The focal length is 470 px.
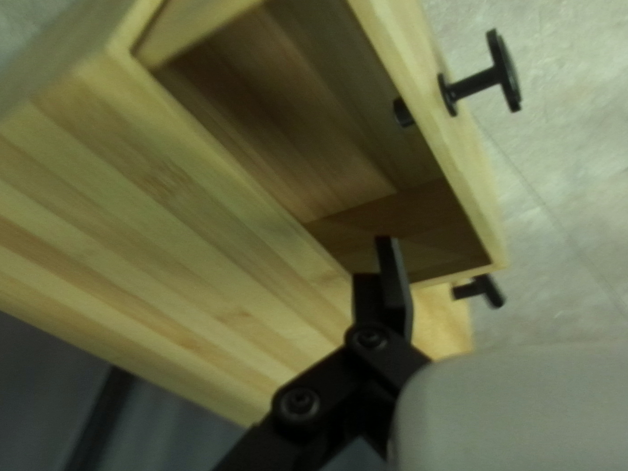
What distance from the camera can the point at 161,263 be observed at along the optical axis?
0.641 ft

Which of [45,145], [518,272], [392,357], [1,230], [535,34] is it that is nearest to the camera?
[392,357]

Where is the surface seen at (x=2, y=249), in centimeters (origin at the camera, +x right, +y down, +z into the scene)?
(-12.5, 0.6, 19.3)

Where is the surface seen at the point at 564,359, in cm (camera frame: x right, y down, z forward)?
(4.2, 2.1, 7.7)

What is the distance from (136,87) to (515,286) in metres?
0.445

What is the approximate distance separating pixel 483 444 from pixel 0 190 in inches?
6.80

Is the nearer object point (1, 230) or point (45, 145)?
point (45, 145)

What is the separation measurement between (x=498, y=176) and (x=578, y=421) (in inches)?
12.90

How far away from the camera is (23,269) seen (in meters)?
0.204

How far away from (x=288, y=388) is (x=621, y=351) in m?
0.063

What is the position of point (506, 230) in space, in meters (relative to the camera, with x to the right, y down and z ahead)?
(0.174, -0.005, 0.414)

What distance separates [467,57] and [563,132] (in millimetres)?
97

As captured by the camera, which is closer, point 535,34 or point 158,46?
point 158,46

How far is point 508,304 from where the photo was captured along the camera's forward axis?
0.508 metres

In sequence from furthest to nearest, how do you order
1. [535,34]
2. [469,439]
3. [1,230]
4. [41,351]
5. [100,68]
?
[41,351] > [535,34] > [1,230] > [100,68] > [469,439]

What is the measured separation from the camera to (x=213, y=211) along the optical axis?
17.1 cm

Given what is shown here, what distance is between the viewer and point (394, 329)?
0.367 ft

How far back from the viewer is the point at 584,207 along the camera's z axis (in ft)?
1.247

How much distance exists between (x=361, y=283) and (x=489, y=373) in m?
0.061

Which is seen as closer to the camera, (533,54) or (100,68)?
(100,68)

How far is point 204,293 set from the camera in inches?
8.33

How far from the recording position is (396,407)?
76mm

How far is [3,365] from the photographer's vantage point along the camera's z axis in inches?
15.07
